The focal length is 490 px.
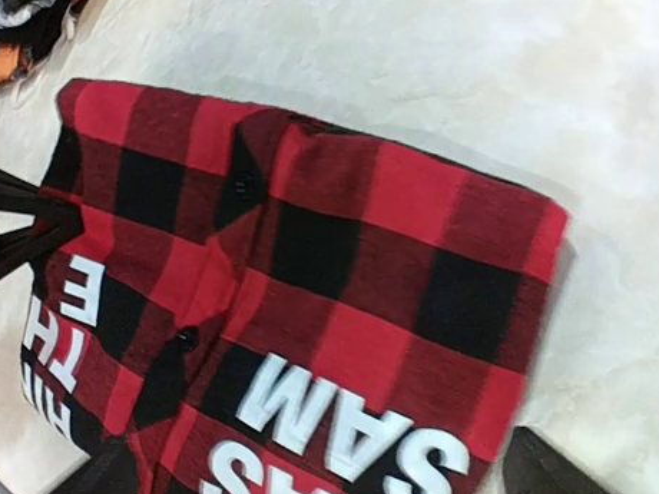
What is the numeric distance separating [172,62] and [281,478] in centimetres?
32.6

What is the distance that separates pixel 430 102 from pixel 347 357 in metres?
0.15

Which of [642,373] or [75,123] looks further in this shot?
[75,123]

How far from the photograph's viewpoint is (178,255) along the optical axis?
0.800ft

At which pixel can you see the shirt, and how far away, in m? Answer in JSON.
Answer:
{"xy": [314, 258], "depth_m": 0.222}

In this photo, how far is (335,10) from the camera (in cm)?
31.6

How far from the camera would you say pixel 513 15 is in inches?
10.25

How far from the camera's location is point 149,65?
38.4cm

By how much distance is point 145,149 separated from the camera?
0.770ft

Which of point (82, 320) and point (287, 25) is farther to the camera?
point (287, 25)

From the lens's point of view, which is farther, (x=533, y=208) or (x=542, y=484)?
(x=533, y=208)

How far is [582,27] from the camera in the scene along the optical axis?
24.0 cm

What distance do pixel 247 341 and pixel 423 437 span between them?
0.09 m

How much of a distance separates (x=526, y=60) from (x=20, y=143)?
1.597 ft

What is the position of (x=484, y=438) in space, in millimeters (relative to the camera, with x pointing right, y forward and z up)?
(64, 184, -79)

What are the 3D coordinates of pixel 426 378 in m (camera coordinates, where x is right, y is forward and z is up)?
(0.040, 0.196, -0.055)

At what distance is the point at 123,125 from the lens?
0.770ft

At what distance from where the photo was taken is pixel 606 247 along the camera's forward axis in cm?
20.8
